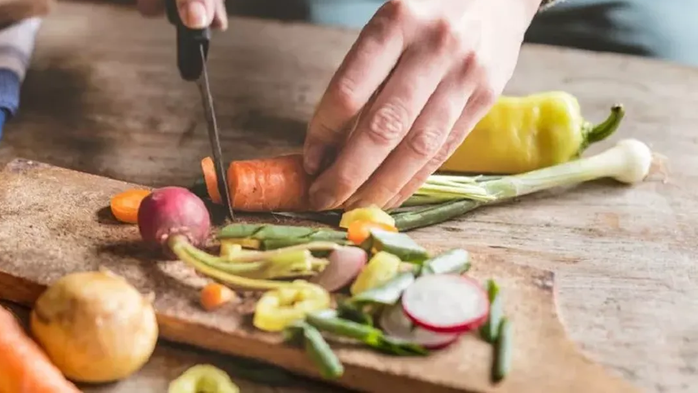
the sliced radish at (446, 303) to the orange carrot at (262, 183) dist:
5.7 inches
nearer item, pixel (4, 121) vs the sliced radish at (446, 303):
The sliced radish at (446, 303)
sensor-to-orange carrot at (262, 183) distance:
30.0 inches
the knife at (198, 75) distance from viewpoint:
31.6 inches
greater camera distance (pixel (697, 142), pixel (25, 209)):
Pixel (697, 142)
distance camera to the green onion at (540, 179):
31.5 inches
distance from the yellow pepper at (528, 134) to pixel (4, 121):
13.0 inches
